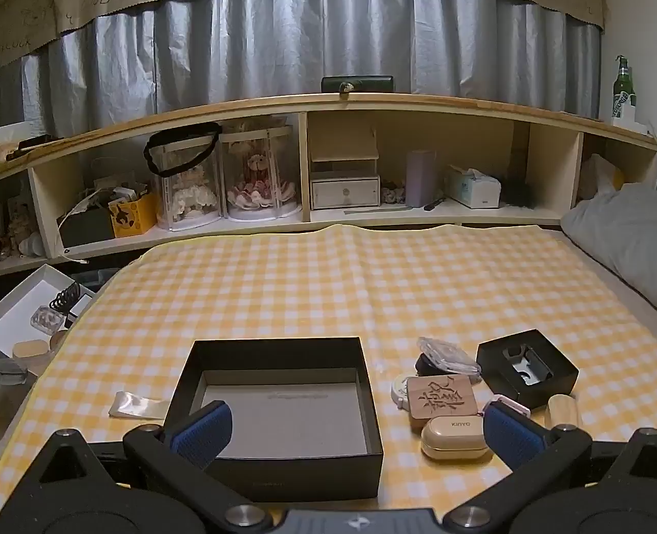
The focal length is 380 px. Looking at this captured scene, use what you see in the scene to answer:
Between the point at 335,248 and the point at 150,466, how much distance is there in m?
0.711

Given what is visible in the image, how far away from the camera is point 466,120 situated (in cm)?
102.8

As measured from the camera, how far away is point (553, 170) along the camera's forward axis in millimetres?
938

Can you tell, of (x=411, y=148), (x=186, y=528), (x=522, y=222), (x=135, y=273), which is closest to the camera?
(x=186, y=528)

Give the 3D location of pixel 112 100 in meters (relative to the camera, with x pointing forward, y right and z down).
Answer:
(0.952, -0.657, -0.525)

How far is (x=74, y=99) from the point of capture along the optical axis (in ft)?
3.111

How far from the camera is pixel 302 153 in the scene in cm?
80.3

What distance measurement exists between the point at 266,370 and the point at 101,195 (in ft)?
2.488

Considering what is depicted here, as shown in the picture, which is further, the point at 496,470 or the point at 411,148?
the point at 411,148

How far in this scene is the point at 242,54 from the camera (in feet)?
3.139

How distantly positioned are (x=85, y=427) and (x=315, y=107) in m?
0.704

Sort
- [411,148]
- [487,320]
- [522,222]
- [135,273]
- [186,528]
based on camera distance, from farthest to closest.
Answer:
[411,148]
[522,222]
[135,273]
[487,320]
[186,528]

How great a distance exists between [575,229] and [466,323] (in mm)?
503

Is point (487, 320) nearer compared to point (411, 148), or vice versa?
point (487, 320)

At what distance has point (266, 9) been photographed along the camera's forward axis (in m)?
0.919

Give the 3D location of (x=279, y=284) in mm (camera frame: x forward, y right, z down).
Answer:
(674, -87, 30)

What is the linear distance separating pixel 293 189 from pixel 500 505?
0.915 meters

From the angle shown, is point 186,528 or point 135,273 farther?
point 135,273

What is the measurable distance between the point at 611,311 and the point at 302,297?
57.3 centimetres

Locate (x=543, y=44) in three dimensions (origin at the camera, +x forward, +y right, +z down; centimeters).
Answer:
(96.3, 67.7, -76.6)

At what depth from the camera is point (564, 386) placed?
39.4 centimetres

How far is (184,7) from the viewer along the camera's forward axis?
898mm

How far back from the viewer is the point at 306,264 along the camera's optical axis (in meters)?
0.734
